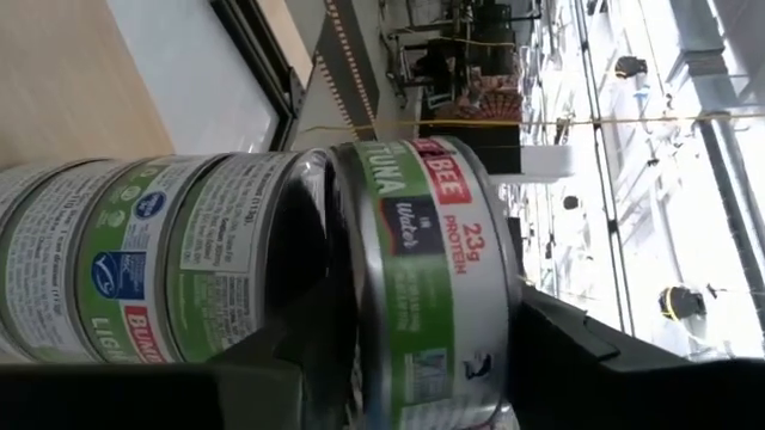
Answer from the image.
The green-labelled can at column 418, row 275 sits 3 cm from the gripper's fingertips.
